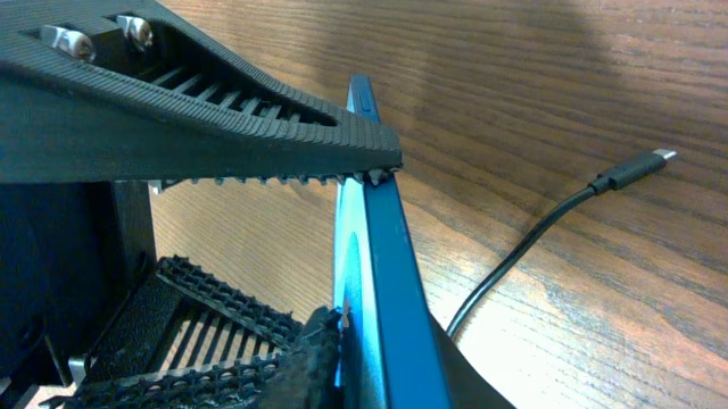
**what is distance between the surface at <527, 198> and the surface at <160, 278>
a) 8 cm
b) 35 cm
c) 17 cm
d) 74 cm**
c) 17 cm

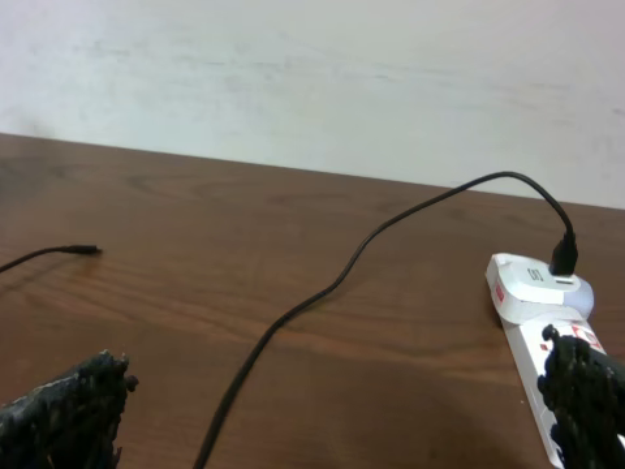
**what is distance between the surface at <102, 219> and the surface at <466, 183>
a) 46 cm
b) 76 cm**
a) 46 cm

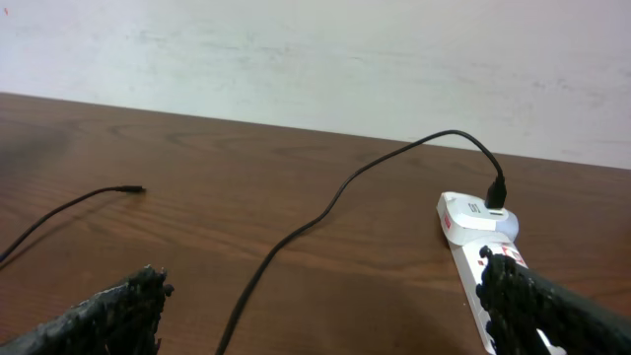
**what is distance between the surface at <416, 51> and the surface at <321, 258>
a) 80 cm
b) 9 cm
c) 39 cm
d) 19 cm**
c) 39 cm

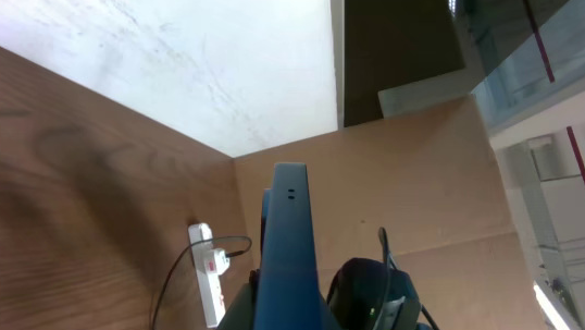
**what is distance between the surface at <33, 185> and the surface at <530, 99>
a) 671 cm
b) 334 cm
c) 2712 cm
d) 1349 cm**
b) 334 cm

